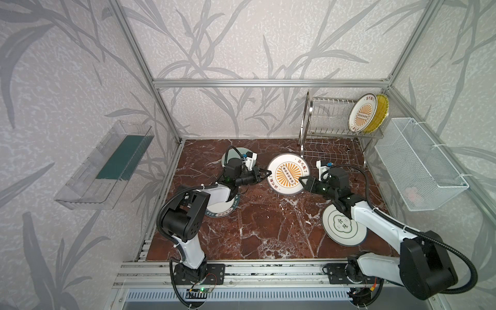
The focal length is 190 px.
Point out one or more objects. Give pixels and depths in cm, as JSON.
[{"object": "yellow grid plate", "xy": [383, 104], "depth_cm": 80.7}, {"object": "white wire mesh basket", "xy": [432, 184], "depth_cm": 61.2}, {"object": "aluminium cage frame", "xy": [156, 83], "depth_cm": 96.1}]
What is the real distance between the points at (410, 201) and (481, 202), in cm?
19.6
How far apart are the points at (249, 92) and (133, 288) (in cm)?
99.6
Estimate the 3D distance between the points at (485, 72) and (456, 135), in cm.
20.4
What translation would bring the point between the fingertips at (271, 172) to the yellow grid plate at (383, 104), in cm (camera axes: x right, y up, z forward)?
47.1, 29.6, -8.2
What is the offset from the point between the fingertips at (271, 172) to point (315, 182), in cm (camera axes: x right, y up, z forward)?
17.4, -2.8, -12.2
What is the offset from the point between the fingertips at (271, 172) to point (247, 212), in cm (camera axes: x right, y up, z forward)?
-11.3, -19.7, 4.0
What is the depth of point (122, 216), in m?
0.787
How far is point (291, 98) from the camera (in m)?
1.069
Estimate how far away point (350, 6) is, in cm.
74.9
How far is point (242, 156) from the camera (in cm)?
86.7
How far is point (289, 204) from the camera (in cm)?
95.0
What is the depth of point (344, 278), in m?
0.739
